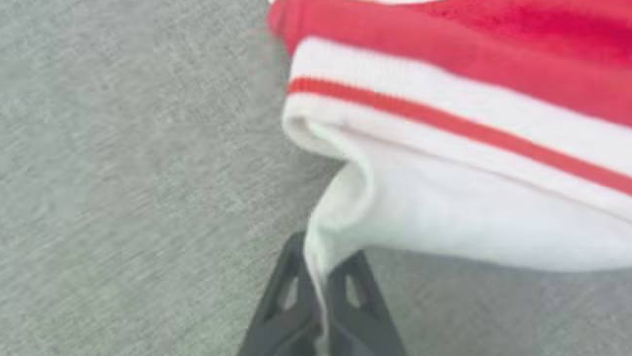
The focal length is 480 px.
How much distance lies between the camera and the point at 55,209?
151mm

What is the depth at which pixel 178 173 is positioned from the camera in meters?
0.151

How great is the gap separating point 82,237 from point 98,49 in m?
0.062

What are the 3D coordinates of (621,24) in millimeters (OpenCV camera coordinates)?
(81, -41, 125)

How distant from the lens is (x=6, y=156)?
0.515ft

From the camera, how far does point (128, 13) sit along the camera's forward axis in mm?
167

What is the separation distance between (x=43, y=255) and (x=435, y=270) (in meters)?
0.118

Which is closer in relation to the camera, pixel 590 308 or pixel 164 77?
pixel 590 308

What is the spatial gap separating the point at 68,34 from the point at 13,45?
2.0 cm

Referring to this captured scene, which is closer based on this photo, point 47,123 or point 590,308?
point 590,308

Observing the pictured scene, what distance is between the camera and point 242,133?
153mm

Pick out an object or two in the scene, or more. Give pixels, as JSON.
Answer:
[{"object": "white sleeve", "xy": [490, 217]}]

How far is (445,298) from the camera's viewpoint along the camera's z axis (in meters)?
0.138

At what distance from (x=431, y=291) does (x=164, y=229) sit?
3.23 inches

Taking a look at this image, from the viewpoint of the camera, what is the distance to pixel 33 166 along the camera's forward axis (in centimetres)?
15.5

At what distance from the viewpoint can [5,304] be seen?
0.145m

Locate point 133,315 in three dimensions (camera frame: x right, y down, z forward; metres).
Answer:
(-0.054, 0.040, 0.141)
